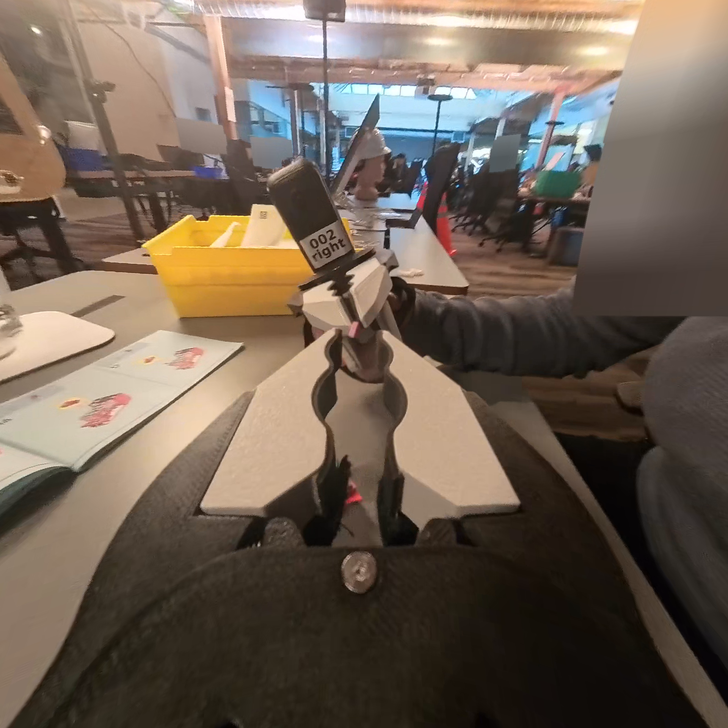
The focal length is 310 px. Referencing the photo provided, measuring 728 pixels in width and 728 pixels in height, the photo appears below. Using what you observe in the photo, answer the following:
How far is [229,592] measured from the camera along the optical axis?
0.156 feet

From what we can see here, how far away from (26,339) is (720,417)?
63.0 centimetres

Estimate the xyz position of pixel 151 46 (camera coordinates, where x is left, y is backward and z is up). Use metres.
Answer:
(3.300, -4.751, 4.946)

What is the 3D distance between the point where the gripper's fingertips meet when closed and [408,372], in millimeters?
54

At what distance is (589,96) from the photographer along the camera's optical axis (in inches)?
193.67

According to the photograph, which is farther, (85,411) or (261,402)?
(85,411)

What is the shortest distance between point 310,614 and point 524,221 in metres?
5.08

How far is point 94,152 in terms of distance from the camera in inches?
66.82

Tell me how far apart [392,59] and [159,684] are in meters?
6.51

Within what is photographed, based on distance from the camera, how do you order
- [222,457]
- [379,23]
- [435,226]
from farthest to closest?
[379,23] > [435,226] > [222,457]

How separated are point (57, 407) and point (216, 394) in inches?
5.01

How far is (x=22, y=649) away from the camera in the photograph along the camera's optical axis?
136mm

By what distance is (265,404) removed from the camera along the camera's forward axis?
90mm

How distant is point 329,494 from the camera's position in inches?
2.85

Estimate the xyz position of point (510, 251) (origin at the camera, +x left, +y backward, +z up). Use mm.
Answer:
(-2008, -4186, 1535)

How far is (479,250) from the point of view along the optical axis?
4.17 m

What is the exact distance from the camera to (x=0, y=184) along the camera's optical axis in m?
0.30

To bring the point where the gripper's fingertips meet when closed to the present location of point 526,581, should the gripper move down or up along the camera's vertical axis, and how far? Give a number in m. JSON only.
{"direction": "down", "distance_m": 0.050}

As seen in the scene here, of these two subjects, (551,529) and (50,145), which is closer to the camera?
(551,529)

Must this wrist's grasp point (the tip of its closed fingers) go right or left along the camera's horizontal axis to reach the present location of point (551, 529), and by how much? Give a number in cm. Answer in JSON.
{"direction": "right", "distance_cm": 3.7}

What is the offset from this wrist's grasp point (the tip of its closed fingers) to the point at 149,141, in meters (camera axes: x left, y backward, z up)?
(3.439, -4.738, 3.551)

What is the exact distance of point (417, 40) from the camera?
441.6 centimetres

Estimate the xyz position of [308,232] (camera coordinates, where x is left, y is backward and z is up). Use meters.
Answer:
(0.048, -0.263, 0.113)

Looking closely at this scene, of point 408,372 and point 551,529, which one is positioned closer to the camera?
point 551,529

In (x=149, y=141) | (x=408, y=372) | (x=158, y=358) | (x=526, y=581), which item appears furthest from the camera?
(x=149, y=141)

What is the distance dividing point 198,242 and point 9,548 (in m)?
0.51

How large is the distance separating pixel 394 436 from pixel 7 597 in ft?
0.72
